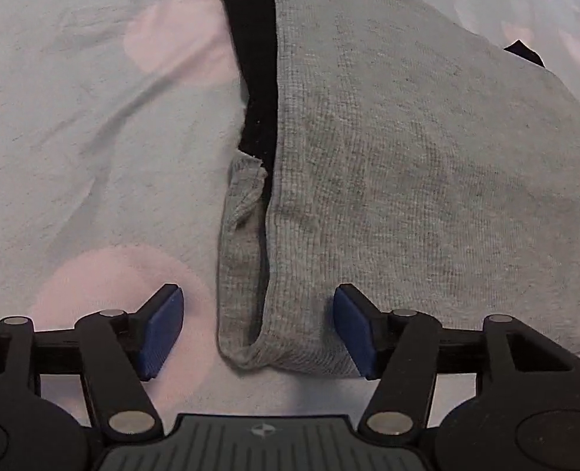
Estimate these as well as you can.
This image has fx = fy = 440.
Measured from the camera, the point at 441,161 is 22 centimetres away.
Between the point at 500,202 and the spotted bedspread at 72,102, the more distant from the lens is the point at 500,202.
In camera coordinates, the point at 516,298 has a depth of 22 centimetres.
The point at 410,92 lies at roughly 23 centimetres from the camera.
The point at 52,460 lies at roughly 5 centimetres from the camera.
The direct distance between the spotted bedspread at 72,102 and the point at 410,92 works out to 17 centimetres.
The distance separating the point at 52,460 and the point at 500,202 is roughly 24 centimetres.
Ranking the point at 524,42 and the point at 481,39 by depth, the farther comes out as the point at 524,42.
